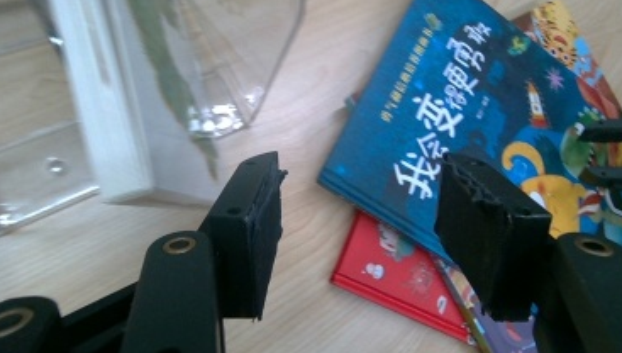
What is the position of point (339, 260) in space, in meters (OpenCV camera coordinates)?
(0.020, 0.058, 0.255)

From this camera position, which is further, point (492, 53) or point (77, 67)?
point (492, 53)

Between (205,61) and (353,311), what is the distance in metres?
0.204

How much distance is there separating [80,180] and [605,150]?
41.8 centimetres

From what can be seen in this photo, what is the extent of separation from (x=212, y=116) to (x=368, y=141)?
0.357 feet

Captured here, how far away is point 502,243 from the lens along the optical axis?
73mm

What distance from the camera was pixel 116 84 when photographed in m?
0.117

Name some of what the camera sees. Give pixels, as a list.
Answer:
- clear rack (217,50)

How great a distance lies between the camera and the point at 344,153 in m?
0.248

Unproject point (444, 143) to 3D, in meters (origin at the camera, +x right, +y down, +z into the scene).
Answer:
(0.100, -0.025, 0.271)

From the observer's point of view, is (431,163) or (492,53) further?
(492,53)

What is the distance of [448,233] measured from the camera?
0.320ft

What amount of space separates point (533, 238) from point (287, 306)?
0.200 m

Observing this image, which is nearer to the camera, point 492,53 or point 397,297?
point 397,297

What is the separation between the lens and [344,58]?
0.968 ft

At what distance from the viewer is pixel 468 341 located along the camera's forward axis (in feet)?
0.878

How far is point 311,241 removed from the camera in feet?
0.852

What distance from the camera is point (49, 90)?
232 millimetres
